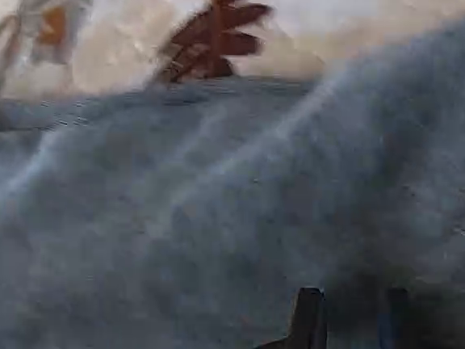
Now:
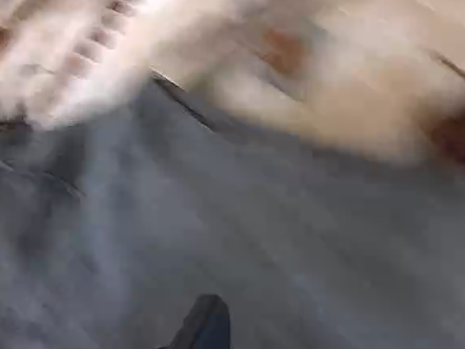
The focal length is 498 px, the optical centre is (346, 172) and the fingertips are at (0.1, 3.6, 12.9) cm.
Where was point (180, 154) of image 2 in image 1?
out of view
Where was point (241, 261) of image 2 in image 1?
[9, 247]
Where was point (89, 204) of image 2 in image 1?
out of view
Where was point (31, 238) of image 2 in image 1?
out of view
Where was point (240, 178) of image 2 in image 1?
[0, 160]
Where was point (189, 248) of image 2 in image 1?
out of view
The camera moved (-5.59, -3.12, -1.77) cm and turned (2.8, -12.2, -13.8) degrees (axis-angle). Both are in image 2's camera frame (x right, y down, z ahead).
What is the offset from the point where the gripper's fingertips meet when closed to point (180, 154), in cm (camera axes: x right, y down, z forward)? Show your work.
Match in image 1: out of view, so can't triangulate
Depth ≈ 26.4 cm
Right of the camera ≈ -9.2 cm
Down from the camera ≈ -1.0 cm
Offset = (right, down, depth) - fingertips = (-9.2, -1.0, 26.4) - (0.1, 3.6, 12.9) = (-9.3, -4.6, 13.5) cm
Between the fingers? no
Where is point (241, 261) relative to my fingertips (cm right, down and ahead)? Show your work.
Match in image 1: (9, 247)
Lens distortion: too large to triangulate
Depth ≈ 21.8 cm
Right of the camera = (x - centre x) × depth / focal length = (241 - 346) × 21.8 / 498 = -4.6 cm
Down from the camera = (y - centre y) × depth / focal length = (261 - 172) × 21.8 / 498 = 3.9 cm
Offset = (right, down, depth) - fingertips = (-4.6, 3.9, 21.8) - (0.1, 3.6, 12.9) = (-4.7, 0.3, 8.9) cm
Between the fingers? no
